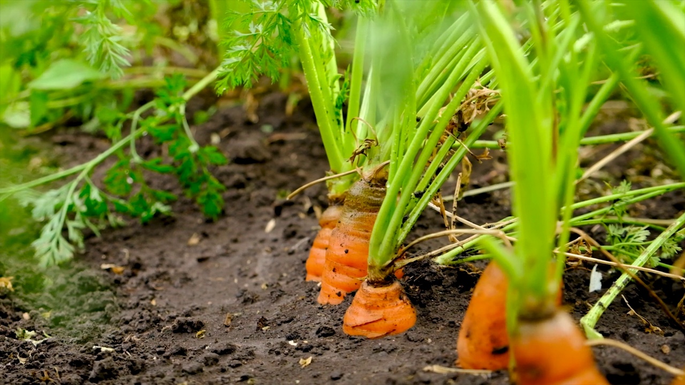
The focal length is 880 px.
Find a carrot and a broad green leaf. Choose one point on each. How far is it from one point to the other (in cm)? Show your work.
Carrot: at (351, 240), depth ~ 51.0 cm
Broad green leaf: at (65, 75), depth ~ 75.9 cm
Offset in the image plane ~ 27.4 cm
Depth offset = 75.9 - 51.0 = 24.9 cm
Total distance = sqrt(offset in the image plane**2 + depth offset**2) = sqrt(27.4**2 + 24.9**2) = 37.0 cm
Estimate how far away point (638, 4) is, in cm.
38.5
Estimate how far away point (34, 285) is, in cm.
57.7
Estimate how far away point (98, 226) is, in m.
0.672
